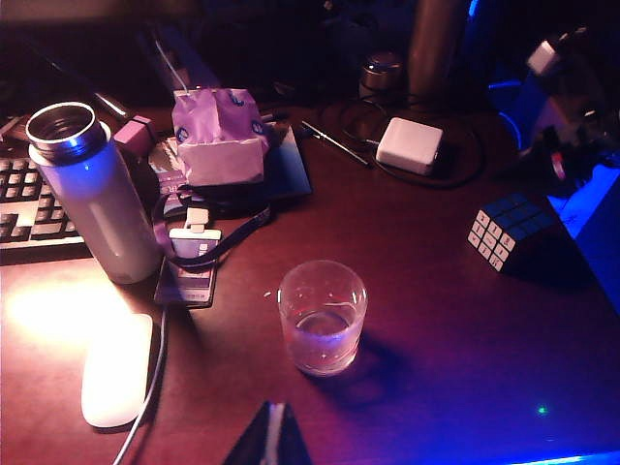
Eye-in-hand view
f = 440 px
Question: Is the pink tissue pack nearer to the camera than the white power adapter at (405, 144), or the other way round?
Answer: Looking at the white power adapter at (405, 144) and the pink tissue pack, what sits nearer the lens is the pink tissue pack.

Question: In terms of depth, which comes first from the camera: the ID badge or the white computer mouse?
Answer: Looking at the ID badge and the white computer mouse, the camera sits closer to the white computer mouse.

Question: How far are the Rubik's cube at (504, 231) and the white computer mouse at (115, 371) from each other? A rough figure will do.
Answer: The Rubik's cube at (504, 231) and the white computer mouse at (115, 371) sit about 42 cm from each other.

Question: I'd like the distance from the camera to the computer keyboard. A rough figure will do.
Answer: The scene depth at the computer keyboard is 53 cm.

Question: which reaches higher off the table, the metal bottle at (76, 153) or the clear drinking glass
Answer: Of the metal bottle at (76, 153) and the clear drinking glass, the metal bottle is taller.

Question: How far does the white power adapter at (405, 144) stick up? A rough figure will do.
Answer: The white power adapter at (405, 144) rises 3 cm from the table.

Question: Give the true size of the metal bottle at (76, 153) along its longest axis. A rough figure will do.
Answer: The actual length of the metal bottle at (76, 153) is close to 20 cm.

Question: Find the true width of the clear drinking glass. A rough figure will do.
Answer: The true width of the clear drinking glass is 7 cm.

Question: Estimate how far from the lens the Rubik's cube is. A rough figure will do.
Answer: From the lens, the Rubik's cube is about 48 cm away.

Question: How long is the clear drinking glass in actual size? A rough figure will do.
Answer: The true length of the clear drinking glass, not its pixel size, is 12 cm.

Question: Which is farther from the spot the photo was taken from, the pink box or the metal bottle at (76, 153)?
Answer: Of the pink box and the metal bottle at (76, 153), the one sitting further away is the pink box.

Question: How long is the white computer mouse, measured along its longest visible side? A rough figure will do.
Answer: In real life, the white computer mouse is about 11 cm long.

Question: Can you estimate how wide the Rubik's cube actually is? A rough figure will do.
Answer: The true width of the Rubik's cube is 7 cm.

